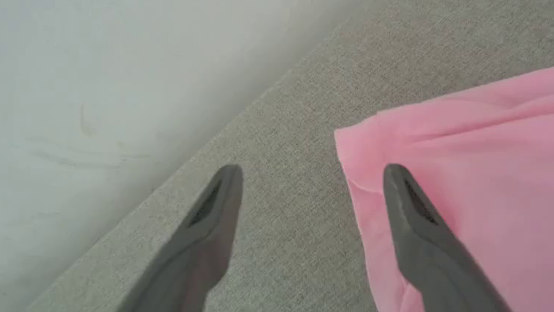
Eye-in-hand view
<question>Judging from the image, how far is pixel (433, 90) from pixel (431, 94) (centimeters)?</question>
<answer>Roughly 0.3 cm.</answer>
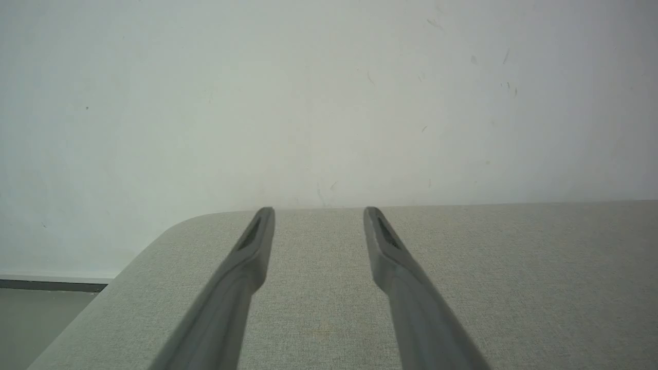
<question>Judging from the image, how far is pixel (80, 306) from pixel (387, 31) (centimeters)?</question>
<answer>Roughly 118.0 cm.</answer>
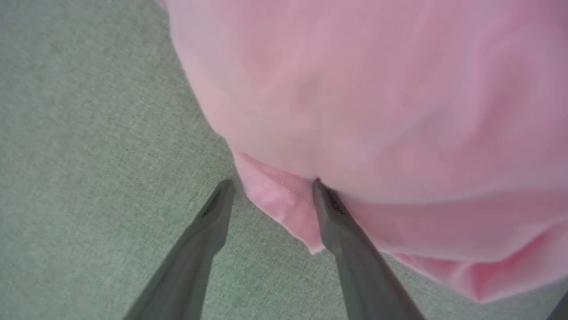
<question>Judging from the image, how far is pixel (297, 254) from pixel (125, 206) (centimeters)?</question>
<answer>Roughly 10.0 cm.</answer>
